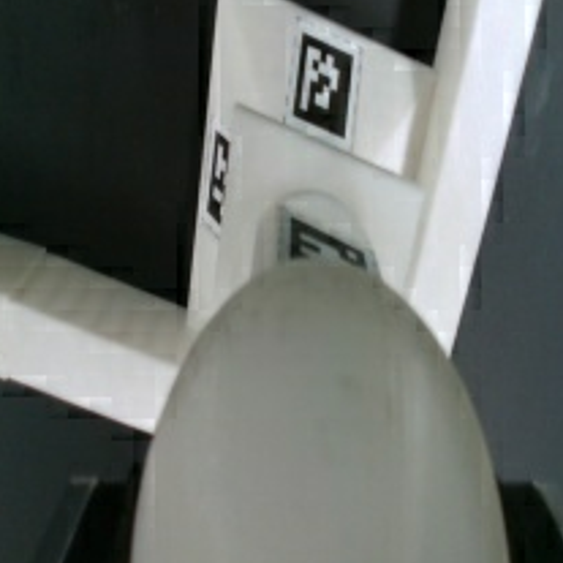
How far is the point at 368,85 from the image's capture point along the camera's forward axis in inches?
6.48

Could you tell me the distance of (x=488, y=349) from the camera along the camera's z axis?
203mm

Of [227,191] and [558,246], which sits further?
[558,246]

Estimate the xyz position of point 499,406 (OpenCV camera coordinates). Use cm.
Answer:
(10.7, 3.5, 21.0)

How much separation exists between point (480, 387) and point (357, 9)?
11.8cm

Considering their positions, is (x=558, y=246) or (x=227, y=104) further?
(x=558, y=246)

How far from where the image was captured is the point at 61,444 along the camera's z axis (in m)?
0.218

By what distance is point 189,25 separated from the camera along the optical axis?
0.174 meters

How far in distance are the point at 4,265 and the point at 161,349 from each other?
0.227 feet

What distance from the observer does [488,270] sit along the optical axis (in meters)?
0.194

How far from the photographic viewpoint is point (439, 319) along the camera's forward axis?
16.8cm

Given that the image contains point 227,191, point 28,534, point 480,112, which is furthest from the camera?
point 28,534

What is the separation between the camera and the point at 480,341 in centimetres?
20.2

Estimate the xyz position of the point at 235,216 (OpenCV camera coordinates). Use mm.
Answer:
(-13, -11, 124)

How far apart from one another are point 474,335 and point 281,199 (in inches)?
4.88

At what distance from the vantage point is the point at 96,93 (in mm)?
180

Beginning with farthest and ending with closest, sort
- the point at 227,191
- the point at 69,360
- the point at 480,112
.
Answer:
the point at 69,360, the point at 480,112, the point at 227,191

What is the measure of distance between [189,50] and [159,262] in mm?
55

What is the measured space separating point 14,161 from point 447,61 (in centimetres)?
18.0

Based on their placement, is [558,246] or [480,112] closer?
[480,112]

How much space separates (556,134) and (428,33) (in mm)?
62

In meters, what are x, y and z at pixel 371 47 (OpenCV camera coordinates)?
(0.034, -0.051, 0.165)

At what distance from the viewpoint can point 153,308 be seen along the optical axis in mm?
193
